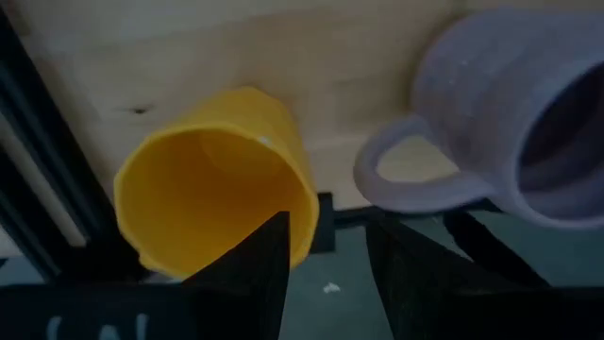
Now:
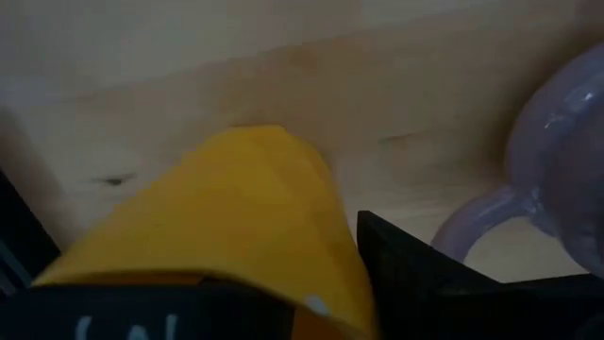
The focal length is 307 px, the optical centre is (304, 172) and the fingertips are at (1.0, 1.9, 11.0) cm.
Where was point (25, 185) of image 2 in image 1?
[70, 111]
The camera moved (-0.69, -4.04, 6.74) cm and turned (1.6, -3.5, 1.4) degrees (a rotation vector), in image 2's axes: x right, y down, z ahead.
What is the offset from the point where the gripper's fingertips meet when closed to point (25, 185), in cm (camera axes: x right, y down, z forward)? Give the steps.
Same point in image 1: (70, 111)
Lens distortion: small
With the camera's turn undone = (70, 111) rotated by (-1.6, 3.5, -1.4) degrees = (98, 128)
Parallax in x = 98 - 25 = 73 px
Pixels from centre = 98 - 304 = -206 px
Depth = (focal length · move right - pixels from centre · move ahead) / parallax = (307 · (-0.69) - (-206) · 6.74) / 73 = (-211.83 - (-1388.44)) / 73 = 1176.61 / 73 = 16.1 cm
Right of the camera ≈ -14.8 cm
Down from the camera ≈ 0.7 cm
From the fingertips = (right, down, depth) - fingertips = (-14.8, 0.7, 16.1) - (1.0, 1.9, 11.0) = (-15.8, -1.2, 5.1) cm
Between the fingers? no
